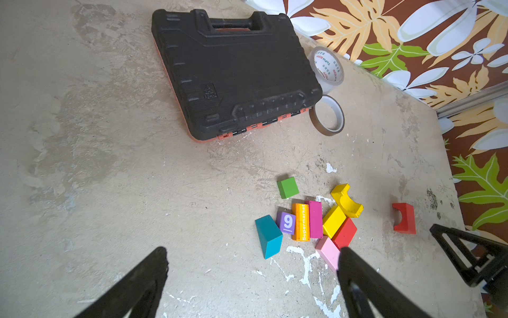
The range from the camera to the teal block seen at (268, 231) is 28.1 centimeters.
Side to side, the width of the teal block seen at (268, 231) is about 3.6 centimeters.
